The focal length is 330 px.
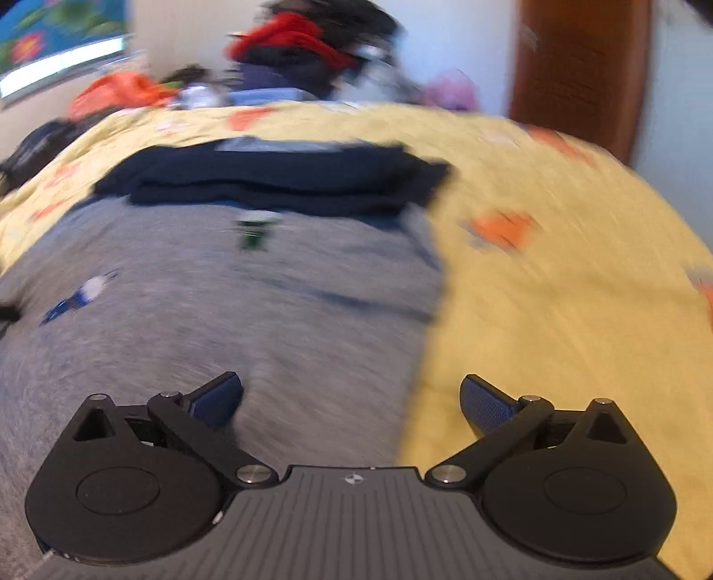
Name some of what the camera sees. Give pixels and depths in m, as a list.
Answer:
- yellow bedspread (557, 312): 0.178 m
- brown wooden door (579, 76): 1.429 m

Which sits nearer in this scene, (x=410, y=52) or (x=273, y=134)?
(x=273, y=134)

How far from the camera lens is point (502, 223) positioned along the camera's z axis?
9.93 inches

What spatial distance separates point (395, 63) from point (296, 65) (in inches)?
33.41

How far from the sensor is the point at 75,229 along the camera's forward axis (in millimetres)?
265

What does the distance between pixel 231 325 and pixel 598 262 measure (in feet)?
0.900

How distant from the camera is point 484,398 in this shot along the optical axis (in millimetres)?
104

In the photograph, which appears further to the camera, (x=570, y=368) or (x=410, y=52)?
(x=410, y=52)

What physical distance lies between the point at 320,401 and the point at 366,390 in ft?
0.067

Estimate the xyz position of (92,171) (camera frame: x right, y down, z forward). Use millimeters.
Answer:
(-459, -224, 422)

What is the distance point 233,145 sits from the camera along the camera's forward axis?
1.368ft

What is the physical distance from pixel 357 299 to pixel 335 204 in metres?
0.107

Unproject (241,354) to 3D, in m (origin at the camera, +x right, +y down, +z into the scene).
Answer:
(-0.055, 0.028, 0.156)

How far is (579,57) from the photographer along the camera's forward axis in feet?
4.396

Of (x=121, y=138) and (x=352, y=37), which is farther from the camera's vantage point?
(x=352, y=37)

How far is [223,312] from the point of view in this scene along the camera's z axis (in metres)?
0.178

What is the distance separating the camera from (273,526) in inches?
1.66

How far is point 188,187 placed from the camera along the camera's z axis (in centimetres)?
29.2
